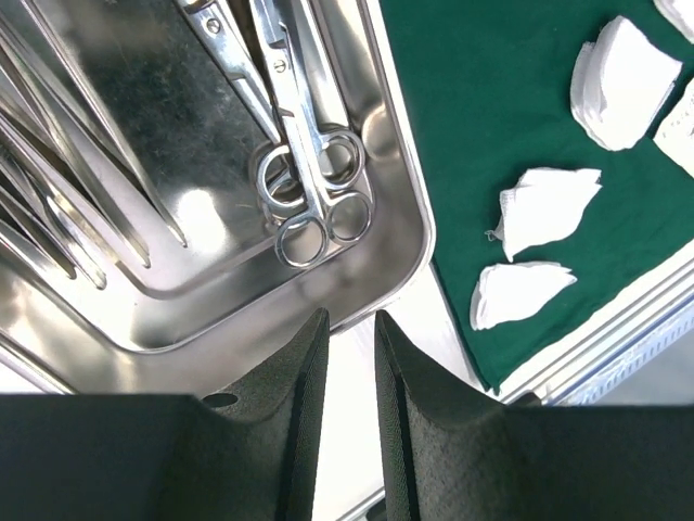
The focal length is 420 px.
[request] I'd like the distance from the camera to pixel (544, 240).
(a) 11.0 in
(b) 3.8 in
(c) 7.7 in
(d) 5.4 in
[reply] a
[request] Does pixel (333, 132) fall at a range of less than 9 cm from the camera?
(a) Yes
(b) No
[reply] b
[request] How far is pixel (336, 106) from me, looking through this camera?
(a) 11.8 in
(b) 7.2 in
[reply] b
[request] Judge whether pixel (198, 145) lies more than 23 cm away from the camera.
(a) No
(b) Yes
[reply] a
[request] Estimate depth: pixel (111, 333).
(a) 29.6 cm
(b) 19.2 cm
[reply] b
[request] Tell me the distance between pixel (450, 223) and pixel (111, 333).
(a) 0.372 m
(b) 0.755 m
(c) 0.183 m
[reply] c
